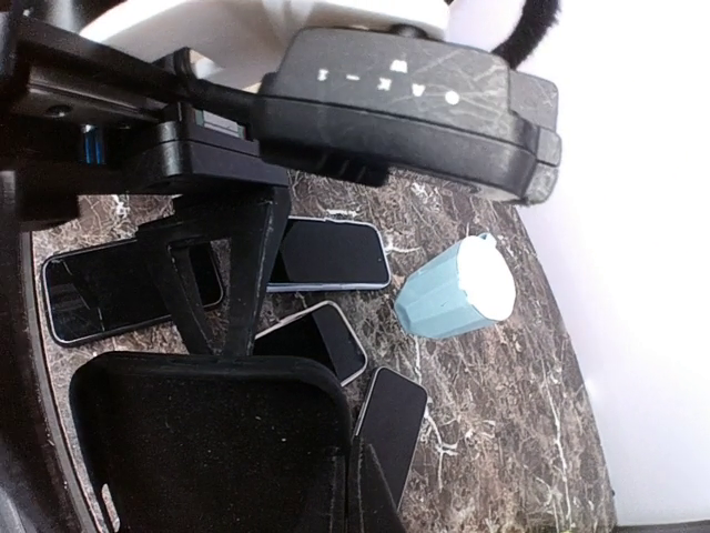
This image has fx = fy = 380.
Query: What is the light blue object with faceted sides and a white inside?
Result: It is a cup.
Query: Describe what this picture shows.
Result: A black gripper is held over a brown marble-patterned table with several dark-screened phones and a light blue cup on it.
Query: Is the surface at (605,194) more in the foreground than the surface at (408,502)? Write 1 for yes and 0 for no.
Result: 0
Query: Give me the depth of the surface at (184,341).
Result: approximately 14.1 cm
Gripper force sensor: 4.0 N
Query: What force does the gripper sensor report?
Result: The gripper sensor reports a force of 4.0 N.
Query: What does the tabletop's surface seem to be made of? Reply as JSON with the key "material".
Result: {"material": "marble or marble-look stone"}
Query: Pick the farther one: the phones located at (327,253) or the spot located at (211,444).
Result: the phones
